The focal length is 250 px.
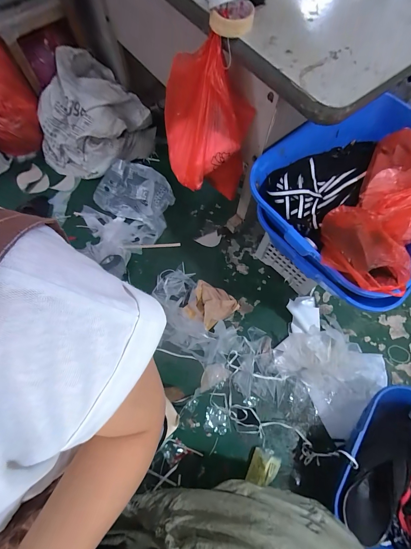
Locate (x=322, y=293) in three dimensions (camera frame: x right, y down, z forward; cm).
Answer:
(51.8, 9.3, 111.4)

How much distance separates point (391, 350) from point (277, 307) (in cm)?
48.8

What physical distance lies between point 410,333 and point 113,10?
60.59 inches

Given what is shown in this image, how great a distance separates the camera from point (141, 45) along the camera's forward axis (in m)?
0.831

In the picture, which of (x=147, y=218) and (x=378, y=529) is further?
(x=147, y=218)

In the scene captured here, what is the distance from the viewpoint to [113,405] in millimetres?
182

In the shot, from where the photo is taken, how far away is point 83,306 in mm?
137

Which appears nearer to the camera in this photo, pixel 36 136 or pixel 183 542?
pixel 183 542

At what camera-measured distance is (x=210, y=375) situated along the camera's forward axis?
98.1cm

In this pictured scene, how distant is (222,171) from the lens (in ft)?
2.722

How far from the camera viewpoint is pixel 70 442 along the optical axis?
17.4 centimetres

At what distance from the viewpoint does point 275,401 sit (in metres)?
0.956

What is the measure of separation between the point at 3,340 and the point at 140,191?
120.3 cm

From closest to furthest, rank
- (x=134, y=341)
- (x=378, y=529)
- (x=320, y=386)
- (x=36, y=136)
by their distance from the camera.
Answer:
(x=134, y=341)
(x=378, y=529)
(x=320, y=386)
(x=36, y=136)

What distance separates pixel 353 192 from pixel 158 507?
3.487 ft

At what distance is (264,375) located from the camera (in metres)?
0.971

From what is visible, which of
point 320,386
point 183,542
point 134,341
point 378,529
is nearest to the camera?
point 134,341

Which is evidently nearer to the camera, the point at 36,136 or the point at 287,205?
the point at 287,205

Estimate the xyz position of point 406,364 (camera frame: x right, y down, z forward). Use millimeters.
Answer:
(810, 368, 985)

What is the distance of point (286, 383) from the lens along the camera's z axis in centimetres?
97.0

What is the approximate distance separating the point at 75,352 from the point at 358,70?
737 mm

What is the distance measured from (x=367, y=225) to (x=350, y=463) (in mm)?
700

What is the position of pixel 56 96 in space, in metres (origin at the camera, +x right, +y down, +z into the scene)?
(-0.589, -0.694, 1.081)
